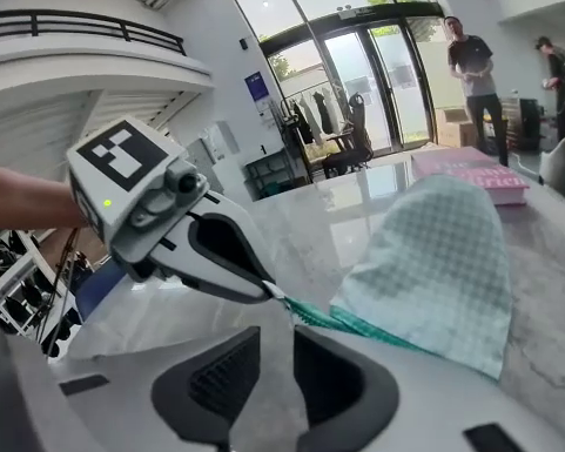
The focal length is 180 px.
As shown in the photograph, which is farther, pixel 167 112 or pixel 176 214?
pixel 167 112

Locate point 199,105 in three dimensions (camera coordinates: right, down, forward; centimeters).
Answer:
(-155.5, -232.0, 282.8)

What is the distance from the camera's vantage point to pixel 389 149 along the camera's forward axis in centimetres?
292.2

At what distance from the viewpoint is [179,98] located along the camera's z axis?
8.880 feet

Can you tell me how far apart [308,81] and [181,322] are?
142.78 inches

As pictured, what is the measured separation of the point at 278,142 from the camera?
9.756ft

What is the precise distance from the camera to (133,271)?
0.372 ft

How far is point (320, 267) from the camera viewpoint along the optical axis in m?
0.222

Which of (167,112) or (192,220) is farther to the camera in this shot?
(167,112)

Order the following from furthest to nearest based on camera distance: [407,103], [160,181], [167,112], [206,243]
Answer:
1. [167,112]
2. [407,103]
3. [206,243]
4. [160,181]

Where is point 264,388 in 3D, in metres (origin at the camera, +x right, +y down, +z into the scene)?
(-0.014, 0.135, 0.114)

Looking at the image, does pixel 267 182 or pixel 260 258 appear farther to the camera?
pixel 267 182

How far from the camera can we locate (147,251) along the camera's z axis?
0.360 ft

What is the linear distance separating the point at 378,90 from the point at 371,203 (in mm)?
3499

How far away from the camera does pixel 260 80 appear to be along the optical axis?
250.5 cm

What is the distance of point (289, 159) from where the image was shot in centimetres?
303.3

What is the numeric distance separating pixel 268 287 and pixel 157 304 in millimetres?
293

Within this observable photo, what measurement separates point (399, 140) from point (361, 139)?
5.155ft

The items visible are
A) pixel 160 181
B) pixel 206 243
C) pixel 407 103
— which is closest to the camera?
pixel 160 181

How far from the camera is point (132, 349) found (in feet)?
0.640

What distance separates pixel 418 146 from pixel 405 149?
27.5 cm

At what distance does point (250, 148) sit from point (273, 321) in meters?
3.354

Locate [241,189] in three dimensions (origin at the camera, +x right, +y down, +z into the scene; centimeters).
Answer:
(-72.5, -65.1, 306.9)
